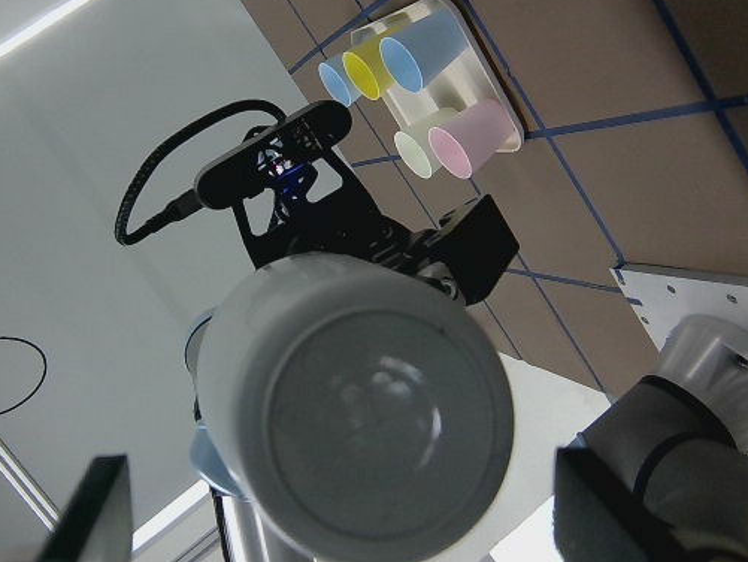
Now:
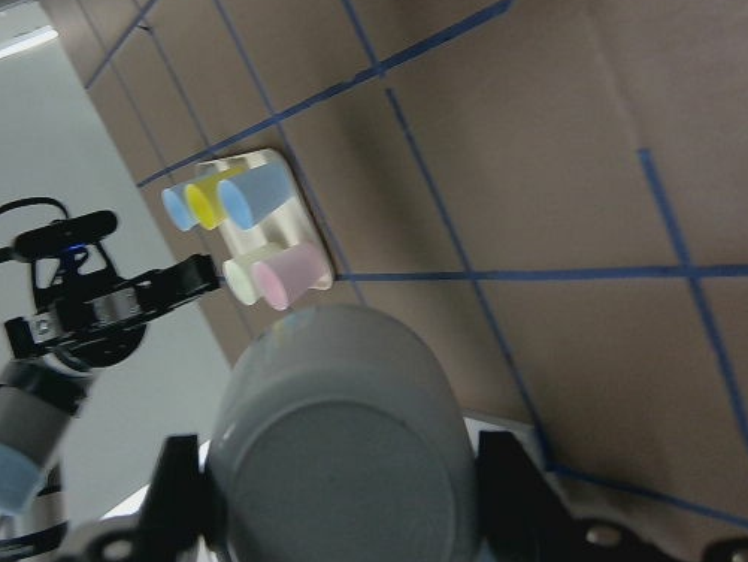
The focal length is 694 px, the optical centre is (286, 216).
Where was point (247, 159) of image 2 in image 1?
[408, 13]
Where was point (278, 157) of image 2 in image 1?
[445, 3]
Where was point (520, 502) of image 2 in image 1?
on the gripper
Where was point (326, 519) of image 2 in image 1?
out of view
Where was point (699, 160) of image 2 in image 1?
out of view
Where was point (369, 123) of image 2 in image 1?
out of view
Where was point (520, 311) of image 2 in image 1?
out of view
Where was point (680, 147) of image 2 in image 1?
out of view
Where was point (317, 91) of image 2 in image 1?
out of view
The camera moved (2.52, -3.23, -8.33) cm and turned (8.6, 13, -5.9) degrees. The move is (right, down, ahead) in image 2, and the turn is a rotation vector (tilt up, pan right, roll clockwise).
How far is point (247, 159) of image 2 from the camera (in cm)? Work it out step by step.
Same point in image 1: (408, 13)
Lens distortion: small
Without the rotation = (408, 13) rotated by (-8.6, -13, 5.9) degrees = (262, 130)
Shift in y = 130 - 159 = -29 px
Pixels from centre = 130 - 216 = -86 px
Depth = (focal length * move down - pixels from centre * move ahead) / shift = (694 * (-3.23) - (-86) * (-8.33)) / (-29) = (-2241.62 - 716.38) / (-29) = -2958 / (-29) = 102.0 cm
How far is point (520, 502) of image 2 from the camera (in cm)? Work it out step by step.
Same point in image 1: it moves with the camera, so can't triangulate
Depth ≈ 12.2 cm
